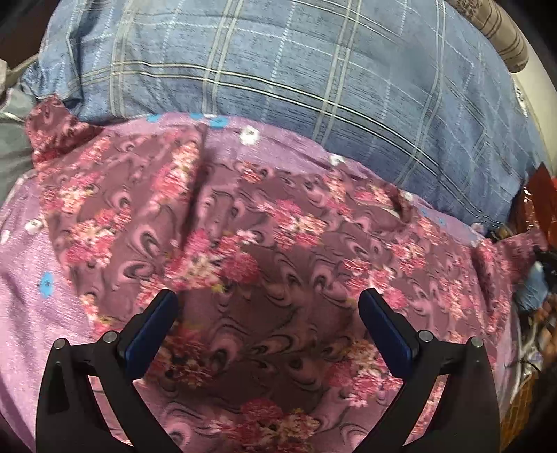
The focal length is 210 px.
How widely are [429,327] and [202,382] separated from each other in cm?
19.0

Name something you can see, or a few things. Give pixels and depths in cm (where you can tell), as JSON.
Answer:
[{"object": "floral garment", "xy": [279, 272], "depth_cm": 13.0}, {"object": "blue checked pillow", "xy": [296, 70], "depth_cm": 24.1}, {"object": "lilac sheet", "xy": [24, 296]}]

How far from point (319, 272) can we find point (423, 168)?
31.6cm

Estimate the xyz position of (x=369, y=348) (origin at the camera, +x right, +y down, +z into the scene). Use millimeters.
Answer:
(66, 80, 117)

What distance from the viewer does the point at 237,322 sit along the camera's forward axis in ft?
0.345

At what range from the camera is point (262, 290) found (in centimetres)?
12.0

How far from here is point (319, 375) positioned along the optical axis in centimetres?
10.1

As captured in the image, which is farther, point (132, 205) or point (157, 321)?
point (132, 205)

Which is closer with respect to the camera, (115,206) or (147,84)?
(115,206)

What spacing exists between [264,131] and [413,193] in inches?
11.32

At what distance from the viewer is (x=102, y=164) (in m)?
0.138

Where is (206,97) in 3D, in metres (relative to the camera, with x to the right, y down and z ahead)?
(-0.095, -0.192, 0.259)

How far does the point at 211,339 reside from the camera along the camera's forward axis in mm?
95

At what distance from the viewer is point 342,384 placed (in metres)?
0.100

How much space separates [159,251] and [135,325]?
0.161ft

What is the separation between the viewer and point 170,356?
83mm

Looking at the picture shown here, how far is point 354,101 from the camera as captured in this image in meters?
0.259

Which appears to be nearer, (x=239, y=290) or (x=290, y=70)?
(x=239, y=290)
